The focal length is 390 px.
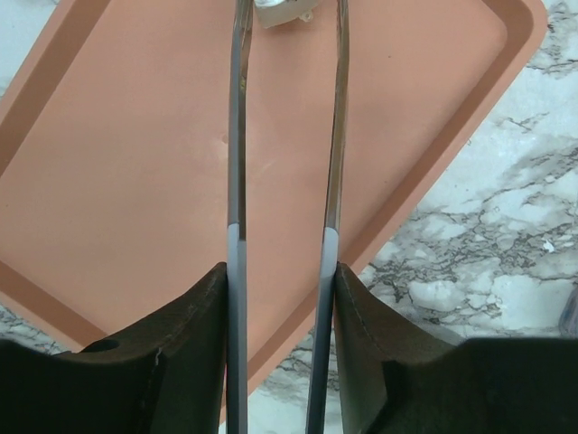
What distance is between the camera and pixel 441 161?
0.223 m

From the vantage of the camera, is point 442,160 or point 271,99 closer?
point 442,160

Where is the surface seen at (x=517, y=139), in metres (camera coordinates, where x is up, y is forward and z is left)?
(0.051, 0.253, -0.151)

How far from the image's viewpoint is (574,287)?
266 mm

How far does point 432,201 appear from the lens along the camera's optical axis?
26.3 centimetres

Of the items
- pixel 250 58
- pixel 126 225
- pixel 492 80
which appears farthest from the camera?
pixel 126 225

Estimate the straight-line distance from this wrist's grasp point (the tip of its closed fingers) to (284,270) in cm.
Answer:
11.2

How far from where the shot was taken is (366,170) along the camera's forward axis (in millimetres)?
247

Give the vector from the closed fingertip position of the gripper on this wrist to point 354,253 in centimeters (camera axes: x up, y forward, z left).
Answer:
(-0.2, 9.3, -4.3)

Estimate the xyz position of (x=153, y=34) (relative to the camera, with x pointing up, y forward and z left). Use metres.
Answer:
(0.111, 0.242, 0.082)

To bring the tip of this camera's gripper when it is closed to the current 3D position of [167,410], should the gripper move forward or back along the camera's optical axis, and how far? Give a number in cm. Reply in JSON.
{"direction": "back", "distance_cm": 8.3}

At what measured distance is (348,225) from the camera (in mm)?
253

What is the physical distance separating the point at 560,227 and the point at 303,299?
0.183 metres

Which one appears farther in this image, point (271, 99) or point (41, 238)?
point (41, 238)

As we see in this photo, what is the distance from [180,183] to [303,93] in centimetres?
9.8

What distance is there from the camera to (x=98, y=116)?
25.2 centimetres

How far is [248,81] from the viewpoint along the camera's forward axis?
0.797 feet

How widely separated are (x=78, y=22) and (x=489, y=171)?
272 mm

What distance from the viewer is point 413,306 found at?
276mm

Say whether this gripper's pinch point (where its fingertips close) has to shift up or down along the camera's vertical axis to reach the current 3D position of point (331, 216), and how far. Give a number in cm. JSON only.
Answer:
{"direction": "up", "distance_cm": 2.1}

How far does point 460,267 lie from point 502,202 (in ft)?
0.171

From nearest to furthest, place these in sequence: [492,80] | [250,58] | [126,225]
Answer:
[492,80]
[250,58]
[126,225]

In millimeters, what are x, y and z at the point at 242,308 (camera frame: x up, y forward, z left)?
(-30, 130, 15)

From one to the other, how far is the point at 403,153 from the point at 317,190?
2.31 inches

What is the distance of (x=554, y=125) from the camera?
0.250 metres

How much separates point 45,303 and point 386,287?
234mm
